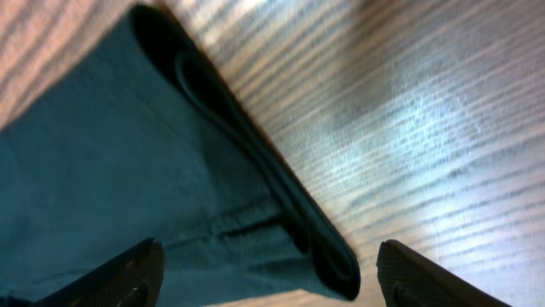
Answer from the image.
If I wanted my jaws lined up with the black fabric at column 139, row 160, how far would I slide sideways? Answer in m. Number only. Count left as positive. 0.071
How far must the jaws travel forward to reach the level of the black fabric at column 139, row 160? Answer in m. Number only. 0.061
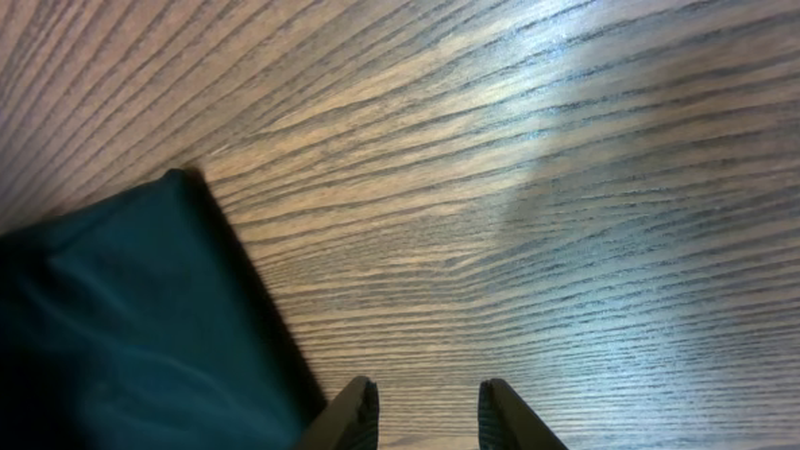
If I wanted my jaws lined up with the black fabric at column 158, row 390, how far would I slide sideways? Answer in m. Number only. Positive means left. 0.173
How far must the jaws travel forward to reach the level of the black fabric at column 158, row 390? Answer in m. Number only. 0.141
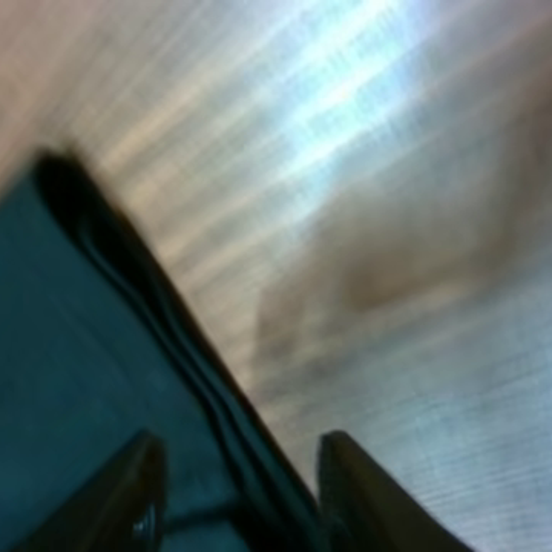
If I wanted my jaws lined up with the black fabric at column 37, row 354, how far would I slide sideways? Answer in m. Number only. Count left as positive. 0.065
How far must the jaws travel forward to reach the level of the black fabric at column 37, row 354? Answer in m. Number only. 0.062
